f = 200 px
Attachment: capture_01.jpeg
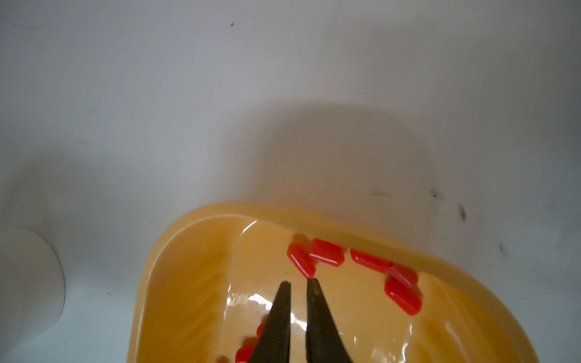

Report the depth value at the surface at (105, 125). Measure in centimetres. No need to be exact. approx. 18 centimeters
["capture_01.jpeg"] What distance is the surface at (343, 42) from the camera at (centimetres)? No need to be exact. approx. 14 centimeters
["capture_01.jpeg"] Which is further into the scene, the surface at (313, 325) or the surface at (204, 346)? the surface at (204, 346)
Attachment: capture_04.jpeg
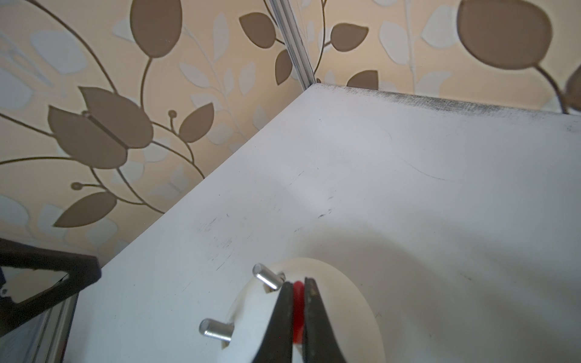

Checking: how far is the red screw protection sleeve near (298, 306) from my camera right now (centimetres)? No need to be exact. approx. 8 centimeters
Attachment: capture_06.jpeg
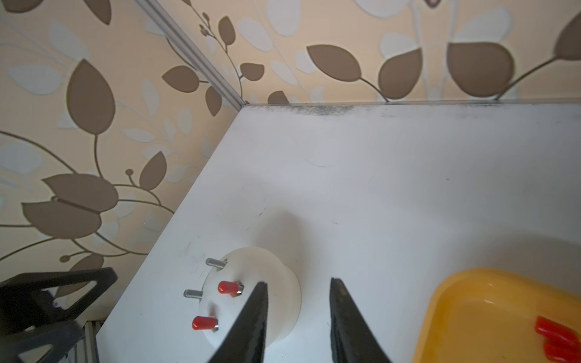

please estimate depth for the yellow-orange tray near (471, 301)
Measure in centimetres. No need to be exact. approx. 21 centimeters
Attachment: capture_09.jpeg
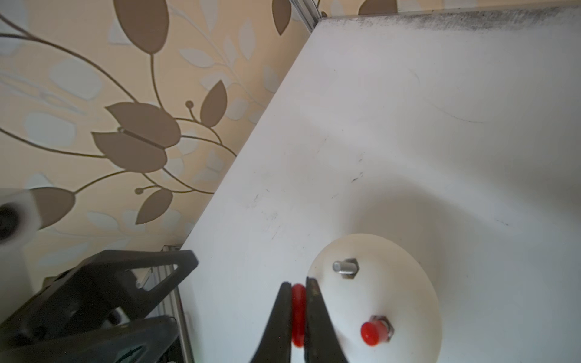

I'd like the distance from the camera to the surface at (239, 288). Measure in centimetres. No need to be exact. approx. 37 centimeters
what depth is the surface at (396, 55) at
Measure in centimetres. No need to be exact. approx. 33 centimeters
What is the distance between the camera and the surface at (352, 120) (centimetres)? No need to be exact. approx. 34 centimeters
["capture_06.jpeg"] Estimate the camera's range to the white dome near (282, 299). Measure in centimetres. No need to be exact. approx. 25 centimeters
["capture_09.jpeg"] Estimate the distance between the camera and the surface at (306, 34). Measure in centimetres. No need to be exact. approx. 58 centimeters
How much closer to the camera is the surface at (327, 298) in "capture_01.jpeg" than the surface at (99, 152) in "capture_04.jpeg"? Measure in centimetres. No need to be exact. 28 centimeters
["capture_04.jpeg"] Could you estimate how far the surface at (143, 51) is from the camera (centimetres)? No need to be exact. approx. 41 centimeters
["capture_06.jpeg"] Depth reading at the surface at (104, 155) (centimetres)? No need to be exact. approx. 51 centimeters
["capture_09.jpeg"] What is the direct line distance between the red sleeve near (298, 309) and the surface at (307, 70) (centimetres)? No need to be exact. approx. 47 centimeters
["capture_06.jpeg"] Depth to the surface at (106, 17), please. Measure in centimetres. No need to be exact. approx. 47 centimeters
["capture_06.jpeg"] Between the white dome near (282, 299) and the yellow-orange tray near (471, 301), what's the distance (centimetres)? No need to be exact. approx. 20 centimeters
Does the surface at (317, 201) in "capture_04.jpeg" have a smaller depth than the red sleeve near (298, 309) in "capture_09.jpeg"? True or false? false
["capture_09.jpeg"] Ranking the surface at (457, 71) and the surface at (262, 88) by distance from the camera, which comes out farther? the surface at (262, 88)
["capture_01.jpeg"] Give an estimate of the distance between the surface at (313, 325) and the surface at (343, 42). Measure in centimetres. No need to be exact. approx. 15 centimeters
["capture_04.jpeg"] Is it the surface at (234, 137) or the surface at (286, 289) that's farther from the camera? the surface at (234, 137)
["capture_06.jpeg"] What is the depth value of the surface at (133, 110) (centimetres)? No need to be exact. approx. 54 centimeters
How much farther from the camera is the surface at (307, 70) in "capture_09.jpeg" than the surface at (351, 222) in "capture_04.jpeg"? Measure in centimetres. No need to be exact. 19 centimeters
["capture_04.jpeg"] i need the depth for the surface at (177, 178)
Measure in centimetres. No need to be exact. approx. 53 centimeters
